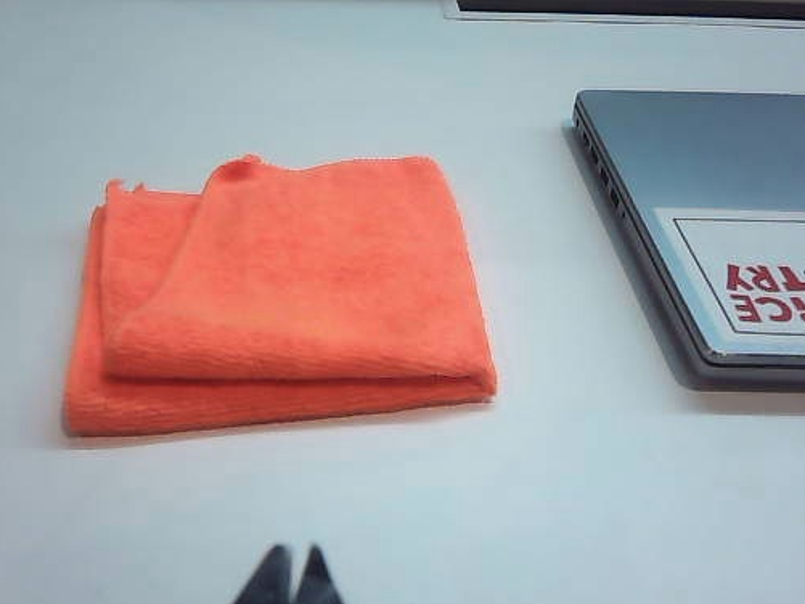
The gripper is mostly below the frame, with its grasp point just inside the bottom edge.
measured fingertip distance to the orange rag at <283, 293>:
0.207 m
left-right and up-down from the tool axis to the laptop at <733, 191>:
0.185 m to the right / 0.055 m down
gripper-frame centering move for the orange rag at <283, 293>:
0.027 m to the left / 0.068 m down
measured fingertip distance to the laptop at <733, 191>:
0.332 m
